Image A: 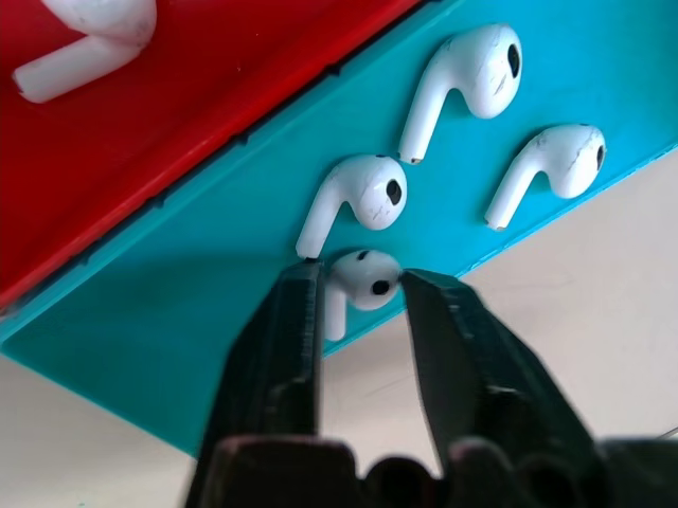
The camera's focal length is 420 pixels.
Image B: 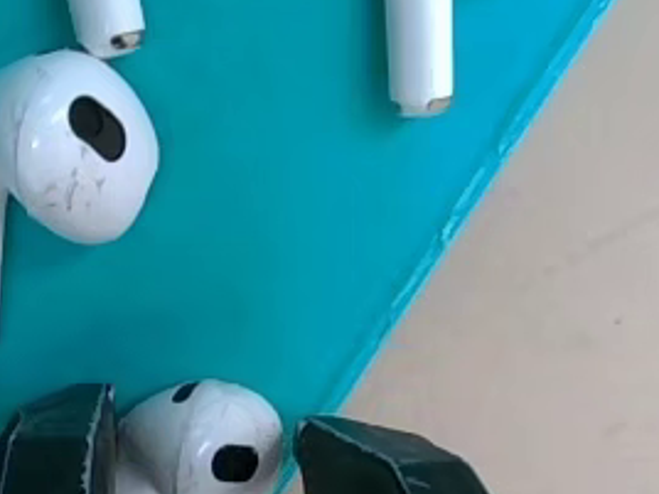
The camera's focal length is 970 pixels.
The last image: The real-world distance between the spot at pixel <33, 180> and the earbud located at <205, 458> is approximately 31 mm.
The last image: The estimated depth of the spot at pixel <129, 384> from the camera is 99 mm.
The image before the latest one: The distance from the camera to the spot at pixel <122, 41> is 73 mm.
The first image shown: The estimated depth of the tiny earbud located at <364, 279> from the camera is 96 mm.
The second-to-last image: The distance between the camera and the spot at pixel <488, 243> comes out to 114 mm.
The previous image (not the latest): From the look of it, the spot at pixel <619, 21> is 88 mm from the camera.
